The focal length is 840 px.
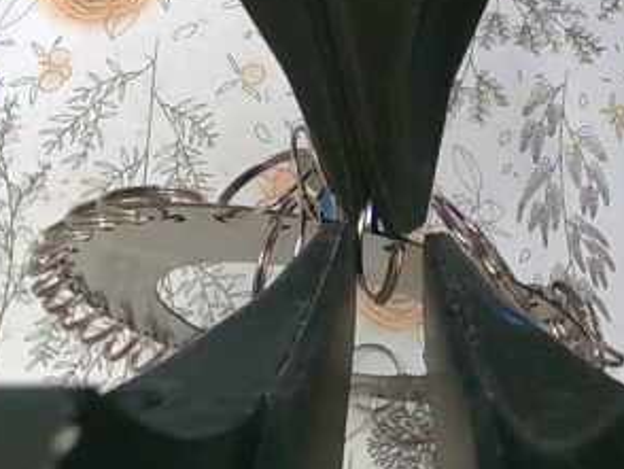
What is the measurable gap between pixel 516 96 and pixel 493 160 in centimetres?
3.0

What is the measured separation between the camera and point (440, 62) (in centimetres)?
13.9

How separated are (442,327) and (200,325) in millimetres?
200

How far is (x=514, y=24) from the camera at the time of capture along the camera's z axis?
33.2cm

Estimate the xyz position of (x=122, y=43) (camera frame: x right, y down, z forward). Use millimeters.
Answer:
(-74, -76, 331)

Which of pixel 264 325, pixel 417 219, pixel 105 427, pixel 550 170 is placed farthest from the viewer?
pixel 550 170

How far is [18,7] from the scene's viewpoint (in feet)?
1.106

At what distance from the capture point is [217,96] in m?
0.323

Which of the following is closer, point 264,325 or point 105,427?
point 105,427

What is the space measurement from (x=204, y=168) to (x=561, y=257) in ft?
0.444

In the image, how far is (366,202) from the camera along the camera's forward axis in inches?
5.87

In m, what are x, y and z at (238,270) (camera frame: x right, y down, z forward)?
(-0.025, 0.012, 0.301)

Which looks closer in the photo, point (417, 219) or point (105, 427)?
point (105, 427)

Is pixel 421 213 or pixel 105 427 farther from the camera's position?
pixel 421 213

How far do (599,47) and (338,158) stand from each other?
22.9 cm

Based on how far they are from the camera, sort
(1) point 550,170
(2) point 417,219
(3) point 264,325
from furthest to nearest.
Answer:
1. (1) point 550,170
2. (2) point 417,219
3. (3) point 264,325

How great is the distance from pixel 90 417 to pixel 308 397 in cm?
4.7

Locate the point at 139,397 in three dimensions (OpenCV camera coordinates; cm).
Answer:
(-1.5, 1.4, 7.6)

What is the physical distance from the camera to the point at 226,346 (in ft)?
0.303

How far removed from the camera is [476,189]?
30.9cm

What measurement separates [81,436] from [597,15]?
339 mm

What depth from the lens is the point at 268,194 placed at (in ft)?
1.018

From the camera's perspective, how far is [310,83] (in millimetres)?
129
